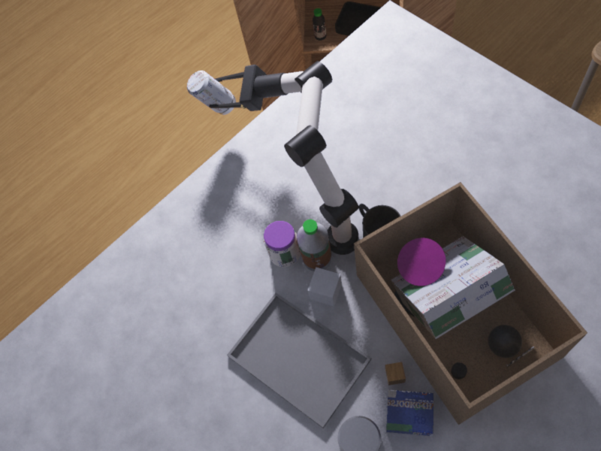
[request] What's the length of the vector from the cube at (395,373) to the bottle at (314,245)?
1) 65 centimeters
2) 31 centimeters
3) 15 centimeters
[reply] 2) 31 centimeters
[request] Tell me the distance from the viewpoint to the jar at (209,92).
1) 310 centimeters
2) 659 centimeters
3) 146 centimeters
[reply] 3) 146 centimeters
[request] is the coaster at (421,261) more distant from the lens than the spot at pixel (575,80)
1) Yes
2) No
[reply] 2) No
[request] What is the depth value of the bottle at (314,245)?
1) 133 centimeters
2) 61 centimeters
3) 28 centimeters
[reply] 1) 133 centimeters
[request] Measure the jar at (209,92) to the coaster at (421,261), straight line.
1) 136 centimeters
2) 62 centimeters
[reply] 2) 62 centimeters
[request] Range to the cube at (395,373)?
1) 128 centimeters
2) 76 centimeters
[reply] 1) 128 centimeters
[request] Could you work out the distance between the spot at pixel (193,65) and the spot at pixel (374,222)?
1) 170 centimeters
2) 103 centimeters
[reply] 1) 170 centimeters
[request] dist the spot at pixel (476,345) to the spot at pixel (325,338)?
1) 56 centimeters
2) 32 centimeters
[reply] 2) 32 centimeters
